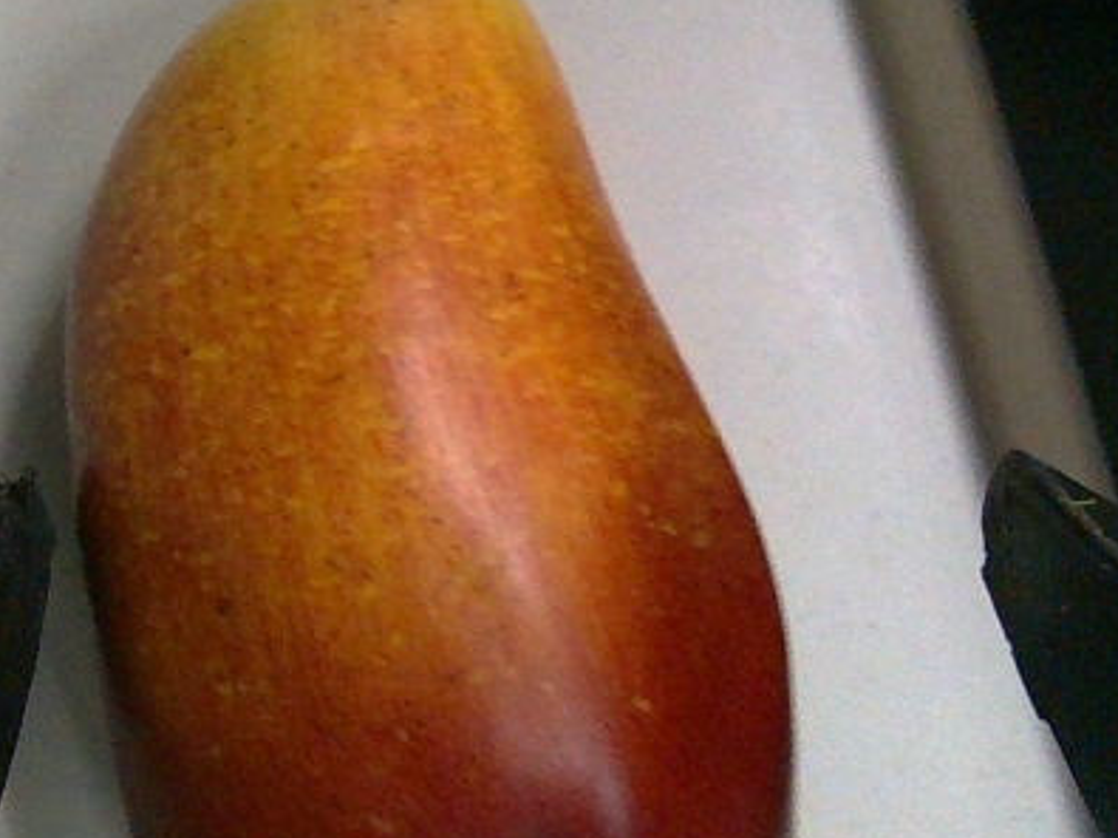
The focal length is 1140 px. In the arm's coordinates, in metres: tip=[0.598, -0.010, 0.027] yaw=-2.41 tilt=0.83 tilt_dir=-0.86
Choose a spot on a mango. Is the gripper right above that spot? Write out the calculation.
Mango: at (411, 499)
Where the gripper would land: (509, 524)
Offset right in the picture ≈ -0.009 m
Offset up in the picture ≈ 0.001 m
Picture right, in the arm's axes = (cos(yaw), sin(yaw)) = (cos(-2.41), sin(-2.41)) = (-0.744, -0.668)
Picture up, in the arm's axes = (-sin(yaw), cos(yaw)) = (0.668, -0.744)
Move = offset right · picture right + offset up · picture up = -0.009 · (-0.744, -0.668) + 0.001 · (0.668, -0.744) = (0.007, 0.005) m
New position = tip + move = (0.598, -0.010) + (0.007, 0.005) = (0.605, -0.005) m
Distance to move = √(0.007² + 0.005²) = 0.009 m
Lined up (within 0.02 m)? 0.009 < 0.02, so yes
